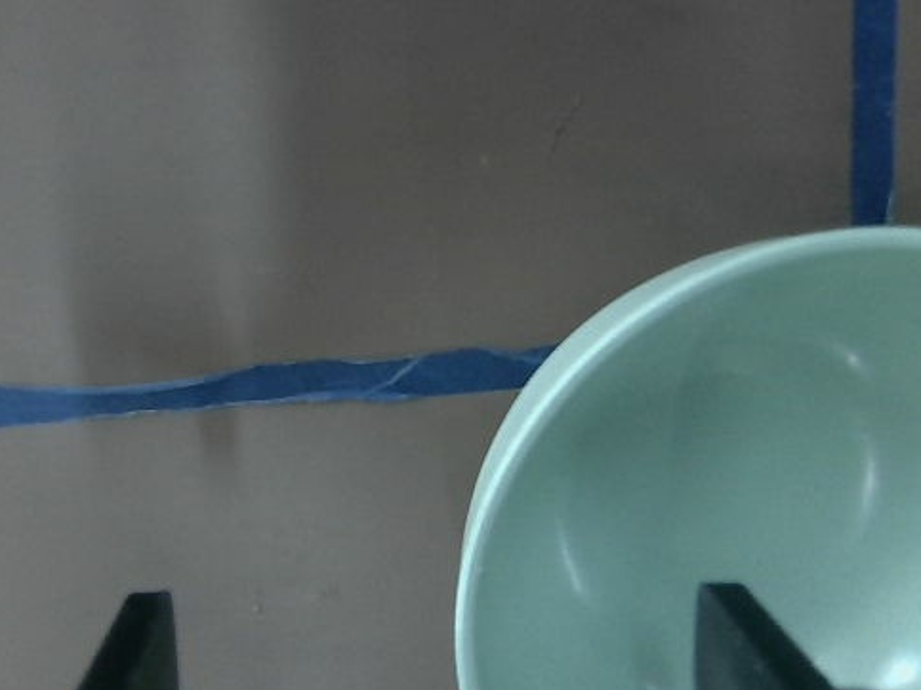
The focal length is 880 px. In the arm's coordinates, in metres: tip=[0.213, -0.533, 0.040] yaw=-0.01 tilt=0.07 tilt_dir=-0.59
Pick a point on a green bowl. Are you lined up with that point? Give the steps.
Green bowl: at (752, 422)
Spot straight below the gripper: (407, 517)
Error right in the picture ≈ 0.075 m
Error up in the picture ≈ 0.023 m
Picture right, in the arm's axes = (cos(yaw), sin(yaw)) = (cos(-0.01), sin(-0.01)) = (1.000, -0.010)
Picture up, in the arm's axes = (-sin(yaw), cos(yaw)) = (0.010, 1.000)
Move = error right · picture right + error up · picture up = 0.075 · (1.000, -0.010) + 0.023 · (0.010, 1.000) = (0.075, 0.022) m
Goal = tip + move = (0.213, -0.533) + (0.075, 0.022) = (0.288, -0.511) m
Length of the move = √(0.075² + 0.022²) = 0.078 m
Lined up (within 0.02 m)? 0.078 ≥ 0.02, so no
